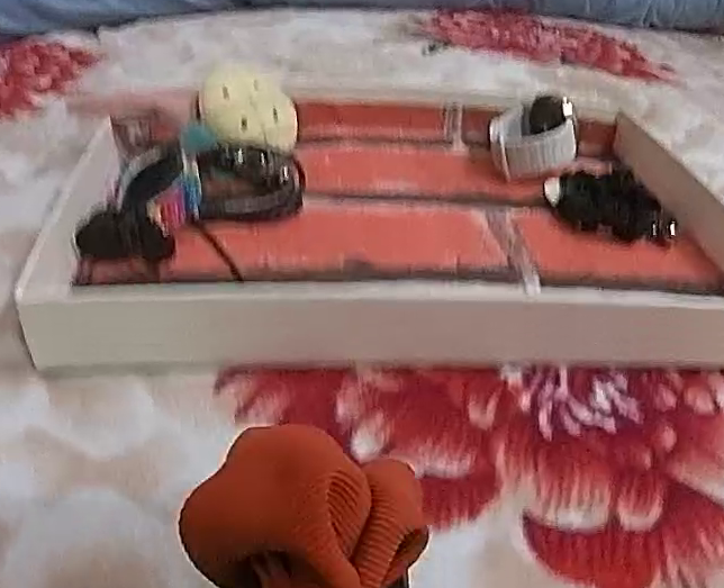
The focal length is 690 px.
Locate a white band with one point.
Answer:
(534,150)

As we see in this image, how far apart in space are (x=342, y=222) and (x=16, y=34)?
54.8 centimetres

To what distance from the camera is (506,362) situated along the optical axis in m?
0.260

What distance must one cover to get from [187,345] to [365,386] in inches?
2.57

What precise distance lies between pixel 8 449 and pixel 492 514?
162 millimetres

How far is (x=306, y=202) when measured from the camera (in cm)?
35.7

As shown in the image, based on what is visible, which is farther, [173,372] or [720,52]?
[720,52]

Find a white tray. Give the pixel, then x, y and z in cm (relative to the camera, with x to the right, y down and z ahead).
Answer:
(405, 333), at (1.5, 1.4, 24.5)

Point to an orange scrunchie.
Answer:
[309, 530]

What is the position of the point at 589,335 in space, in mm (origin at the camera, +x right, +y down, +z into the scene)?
(87, 14, 255)

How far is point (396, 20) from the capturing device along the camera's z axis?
0.739 metres

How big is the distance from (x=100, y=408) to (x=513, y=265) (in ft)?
0.633

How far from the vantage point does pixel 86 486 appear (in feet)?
0.660

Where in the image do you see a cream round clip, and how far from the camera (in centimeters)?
(247, 108), 36.9 centimeters

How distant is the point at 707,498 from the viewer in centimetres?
21.5

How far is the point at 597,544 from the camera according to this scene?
19.7 centimetres

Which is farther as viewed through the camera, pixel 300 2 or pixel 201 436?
pixel 300 2

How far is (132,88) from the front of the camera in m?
0.517

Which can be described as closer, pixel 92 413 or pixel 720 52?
pixel 92 413

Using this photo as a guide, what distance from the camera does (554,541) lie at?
19.7cm

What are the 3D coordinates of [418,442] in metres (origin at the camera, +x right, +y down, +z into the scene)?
(0.019, 0.049, 0.229)
